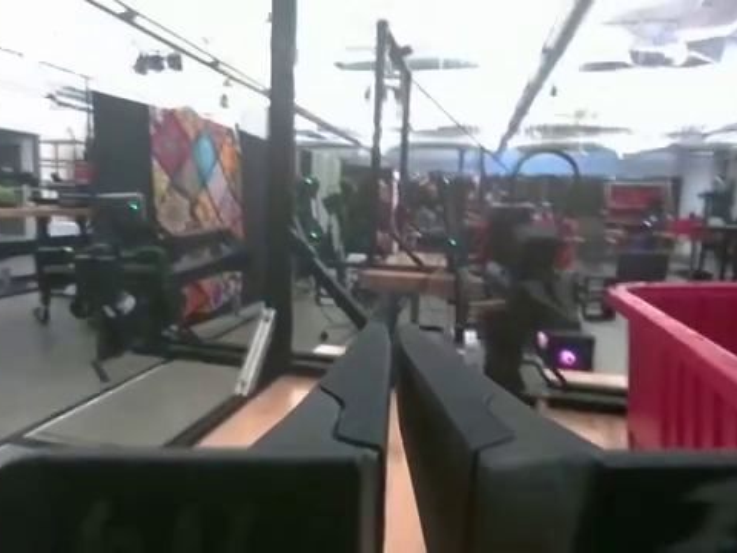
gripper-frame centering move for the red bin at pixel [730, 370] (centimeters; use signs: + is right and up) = [19.3, -8.4]
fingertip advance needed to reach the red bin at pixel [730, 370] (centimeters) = 13.2
